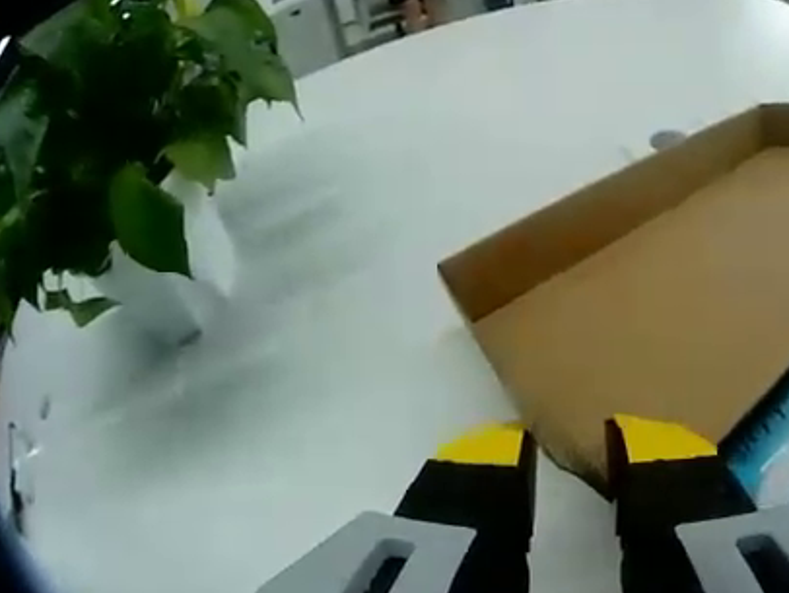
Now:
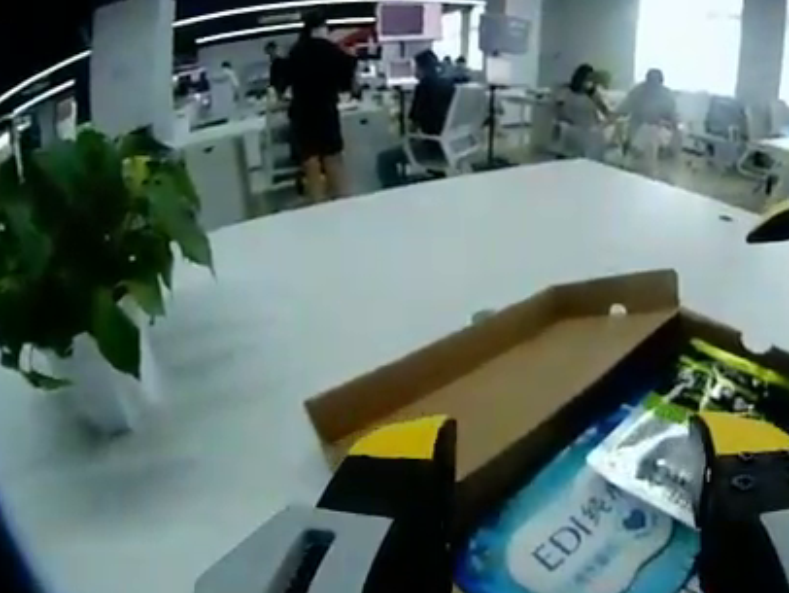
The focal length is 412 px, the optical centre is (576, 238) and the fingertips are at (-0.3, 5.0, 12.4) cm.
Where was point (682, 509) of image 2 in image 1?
out of view
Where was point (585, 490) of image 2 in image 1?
out of view
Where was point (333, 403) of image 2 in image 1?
[478, 263]
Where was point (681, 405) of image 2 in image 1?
out of view
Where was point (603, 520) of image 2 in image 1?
out of view
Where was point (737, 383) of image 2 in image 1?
out of view
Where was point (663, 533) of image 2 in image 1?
out of view
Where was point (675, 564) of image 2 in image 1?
out of view
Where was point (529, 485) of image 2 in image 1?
out of view
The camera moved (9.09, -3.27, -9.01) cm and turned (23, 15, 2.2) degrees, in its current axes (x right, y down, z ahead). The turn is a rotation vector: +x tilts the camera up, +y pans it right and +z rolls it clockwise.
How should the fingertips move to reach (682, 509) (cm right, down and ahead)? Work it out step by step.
Same point in image 1: out of view, so can't triangulate
Depth by eye ≈ 19.1 cm
Right of the camera ≈ 6.0 cm
Down from the camera ≈ 15.4 cm
Offset = (right, down, depth) − fingertips = (6.0, 15.4, 19.1) − (-0.3, 5.0, 12.4) = (6.3, 10.4, 6.7) cm
If I closed now, would that point be between the fingertips? no
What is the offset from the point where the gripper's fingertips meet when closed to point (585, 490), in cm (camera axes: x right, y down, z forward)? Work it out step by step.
Same point in image 1: out of view, so can't triangulate
Depth by eye ≈ 22.1 cm
Right of the camera ≈ 0.6 cm
Down from the camera ≈ 15.7 cm
Offset = (right, down, depth) − fingertips = (0.6, 15.7, 22.1) − (-0.3, 5.0, 12.4) = (0.9, 10.7, 9.7) cm
If I closed now, would that point be between the fingertips? no
